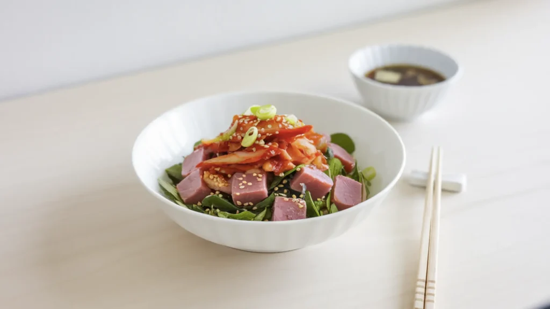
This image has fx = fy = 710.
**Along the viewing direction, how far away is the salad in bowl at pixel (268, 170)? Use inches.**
about 20.3 inches

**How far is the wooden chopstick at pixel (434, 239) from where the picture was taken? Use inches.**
about 20.0 inches

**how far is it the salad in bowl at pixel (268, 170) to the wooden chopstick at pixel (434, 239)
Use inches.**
about 5.0 inches

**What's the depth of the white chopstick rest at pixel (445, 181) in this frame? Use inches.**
about 22.6 inches

